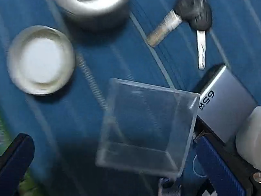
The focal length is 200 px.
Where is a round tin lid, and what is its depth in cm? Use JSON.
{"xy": [41, 59], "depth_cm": 16.9}
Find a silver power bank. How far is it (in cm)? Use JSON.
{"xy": [226, 99], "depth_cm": 15.3}
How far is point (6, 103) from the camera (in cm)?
19.1
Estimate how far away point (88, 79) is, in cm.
18.4
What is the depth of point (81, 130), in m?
0.183
